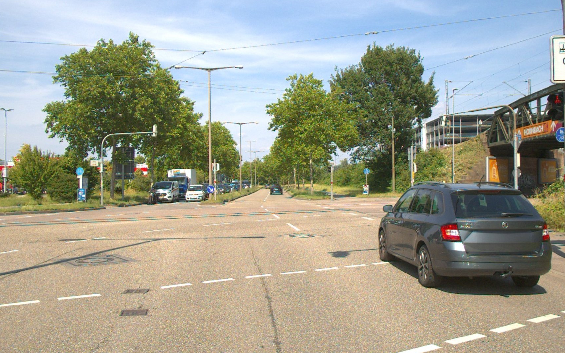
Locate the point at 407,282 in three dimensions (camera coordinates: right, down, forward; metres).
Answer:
(1.87, 1.50, 7.95)

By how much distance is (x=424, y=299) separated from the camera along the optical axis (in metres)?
6.88

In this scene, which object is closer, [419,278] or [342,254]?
[419,278]

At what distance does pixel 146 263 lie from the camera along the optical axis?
9760 millimetres

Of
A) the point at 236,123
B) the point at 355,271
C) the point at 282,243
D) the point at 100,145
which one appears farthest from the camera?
the point at 236,123

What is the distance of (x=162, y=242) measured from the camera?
13.0 m

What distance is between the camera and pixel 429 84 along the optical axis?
6595 centimetres

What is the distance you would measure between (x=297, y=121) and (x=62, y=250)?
166 feet

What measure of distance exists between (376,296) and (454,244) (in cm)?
119

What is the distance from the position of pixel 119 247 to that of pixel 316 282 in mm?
5912

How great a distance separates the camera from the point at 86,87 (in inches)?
1660

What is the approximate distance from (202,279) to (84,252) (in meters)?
4.22

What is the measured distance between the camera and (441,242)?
23.0 feet

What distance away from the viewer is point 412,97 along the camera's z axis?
209 feet

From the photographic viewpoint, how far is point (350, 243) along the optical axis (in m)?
12.7

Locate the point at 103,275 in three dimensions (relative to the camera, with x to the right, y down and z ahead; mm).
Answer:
(-2854, 1506, 8503)

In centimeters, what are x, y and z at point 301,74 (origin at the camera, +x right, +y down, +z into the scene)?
(208, -1082, 5916)

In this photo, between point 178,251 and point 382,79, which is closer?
point 178,251

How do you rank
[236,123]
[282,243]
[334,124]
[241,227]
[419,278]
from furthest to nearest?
[236,123] > [334,124] > [241,227] > [282,243] > [419,278]

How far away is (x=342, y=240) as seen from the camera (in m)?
13.4

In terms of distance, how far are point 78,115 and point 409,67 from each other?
124ft

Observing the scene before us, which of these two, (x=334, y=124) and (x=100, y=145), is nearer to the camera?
(x=100, y=145)

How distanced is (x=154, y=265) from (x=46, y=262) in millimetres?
2166
